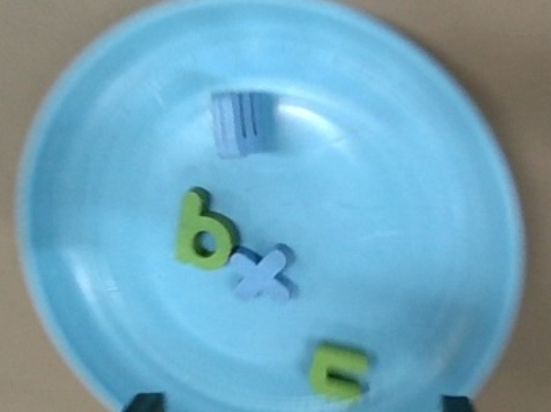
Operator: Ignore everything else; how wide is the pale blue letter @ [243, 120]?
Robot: 0.9 inches.
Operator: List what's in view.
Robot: A light blue round dish, a green b-shaped piece, a blue x-shaped piece, a green n- or u-shaped piece, a blue piece with dark grooves, and two dark tips at the bottom edge.
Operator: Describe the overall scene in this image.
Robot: A large light blue round dish sits on a brownish surface, seen from above. A few small green and blue letter-like pieces are scattered inside it. Dark tips, likely the gripper's, poke in at the bottom edge.
